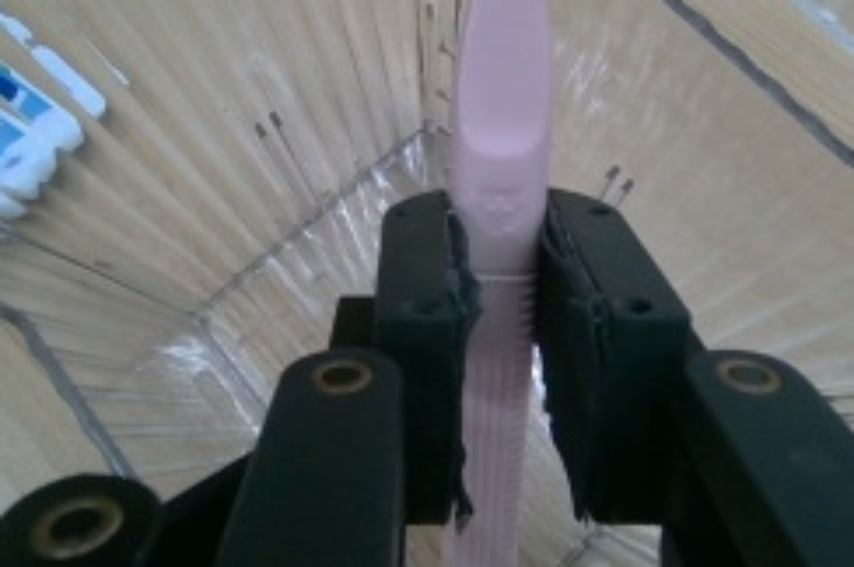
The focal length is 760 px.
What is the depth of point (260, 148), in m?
0.14
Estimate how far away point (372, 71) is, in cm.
15.6
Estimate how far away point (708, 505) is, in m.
0.07
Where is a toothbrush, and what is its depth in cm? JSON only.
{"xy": [505, 89], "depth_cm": 9.5}
